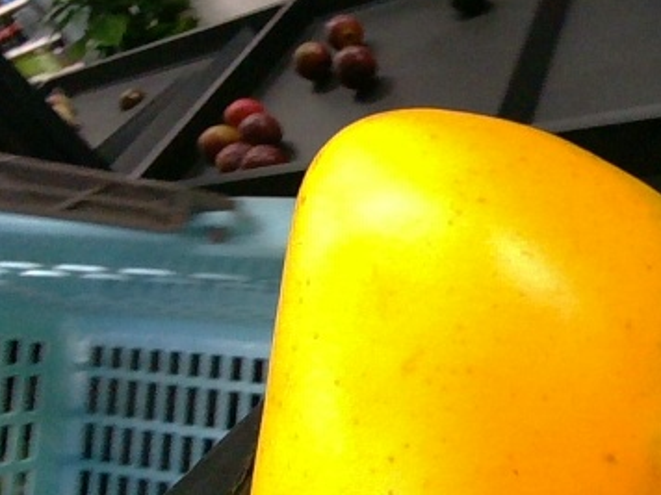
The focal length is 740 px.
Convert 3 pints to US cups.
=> 6 US cups
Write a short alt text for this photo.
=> Close-up of yellow fruit beside a blue basket
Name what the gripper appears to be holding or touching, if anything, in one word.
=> Mango
Which sits closer to the camera, the yellow mango at pixel <543, 412> or the point at <106, 349>, in this frame?
=> The yellow mango at pixel <543, 412>
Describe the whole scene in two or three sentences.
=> A large, smooth yellow-orange object that looks like a mango fills much of the right side of the view. Behind it are a light blue plastic basket with slotted sides and dark display trays holding a few small reddish, round fruits. Some green leaves are visible in the blurry top left.
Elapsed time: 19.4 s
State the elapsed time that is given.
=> The elapsed time is 19.4 s.
